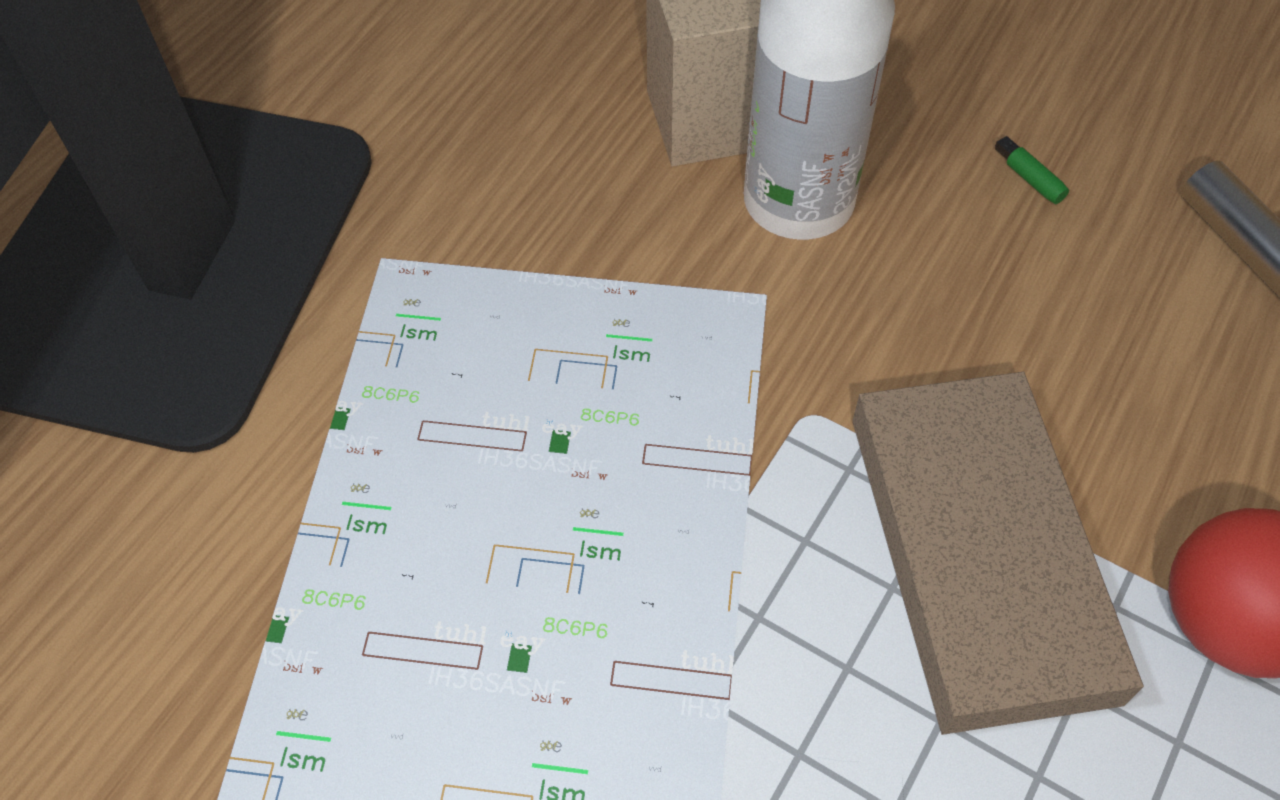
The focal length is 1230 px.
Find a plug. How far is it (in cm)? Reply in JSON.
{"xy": [1032, 170], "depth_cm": 68.8}
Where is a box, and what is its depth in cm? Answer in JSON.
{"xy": [702, 75], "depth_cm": 65.2}
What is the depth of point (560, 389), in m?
0.626
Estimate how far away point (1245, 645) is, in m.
0.503
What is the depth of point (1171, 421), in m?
0.614
